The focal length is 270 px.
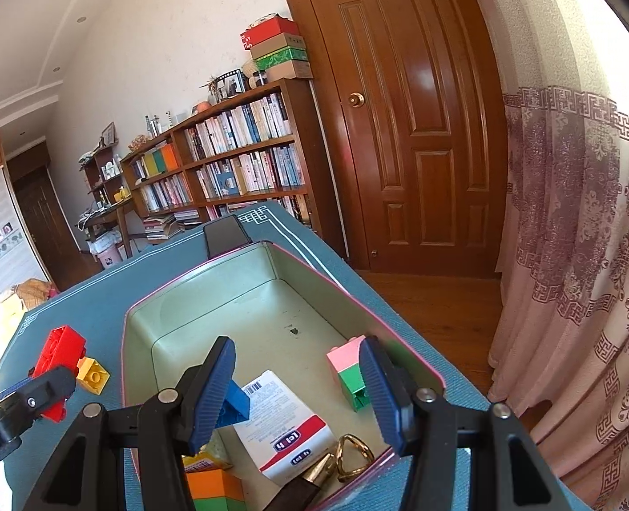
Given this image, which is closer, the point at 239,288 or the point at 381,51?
the point at 239,288

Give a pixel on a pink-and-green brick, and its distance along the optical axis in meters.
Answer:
(348,373), 0.166 meters

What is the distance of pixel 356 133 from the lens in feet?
3.850

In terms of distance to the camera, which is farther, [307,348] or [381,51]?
[381,51]

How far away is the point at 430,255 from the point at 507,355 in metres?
0.773

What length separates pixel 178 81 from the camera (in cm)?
135.5

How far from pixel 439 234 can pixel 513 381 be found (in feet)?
2.696

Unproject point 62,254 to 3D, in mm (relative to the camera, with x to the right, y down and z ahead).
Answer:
(-4521, -113, 3389)

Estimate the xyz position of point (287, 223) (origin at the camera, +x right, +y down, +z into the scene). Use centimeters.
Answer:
(-4.9, -5.8, 48.7)

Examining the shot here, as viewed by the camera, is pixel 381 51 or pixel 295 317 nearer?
pixel 295 317

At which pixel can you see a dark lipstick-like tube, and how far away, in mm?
(297, 498), 108 mm

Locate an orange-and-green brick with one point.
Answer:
(217,498)

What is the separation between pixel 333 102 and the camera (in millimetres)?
1137

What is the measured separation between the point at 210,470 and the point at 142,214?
225.2cm

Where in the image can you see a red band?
[308, 429]

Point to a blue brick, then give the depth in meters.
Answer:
(237, 402), 0.138 meters

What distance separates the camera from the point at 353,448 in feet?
0.474

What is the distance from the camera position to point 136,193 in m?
1.831

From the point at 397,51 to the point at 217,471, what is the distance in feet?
4.343

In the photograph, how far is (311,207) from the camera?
128.5 cm

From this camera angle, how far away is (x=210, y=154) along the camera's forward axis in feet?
4.608

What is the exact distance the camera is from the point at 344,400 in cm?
18.0

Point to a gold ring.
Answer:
(353,456)
